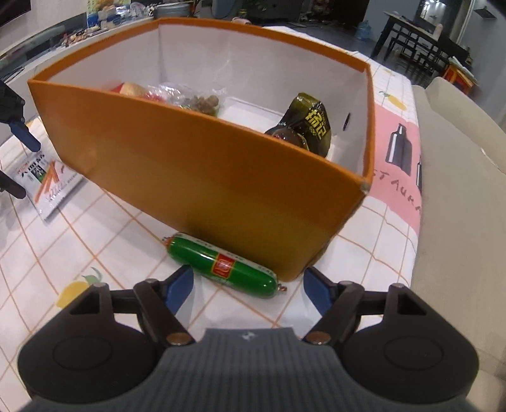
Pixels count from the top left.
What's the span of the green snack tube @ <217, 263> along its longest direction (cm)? 8.3 cm or so.
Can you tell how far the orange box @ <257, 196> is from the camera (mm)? Around 108 mm.
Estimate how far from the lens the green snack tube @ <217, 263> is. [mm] It's 152 mm away.
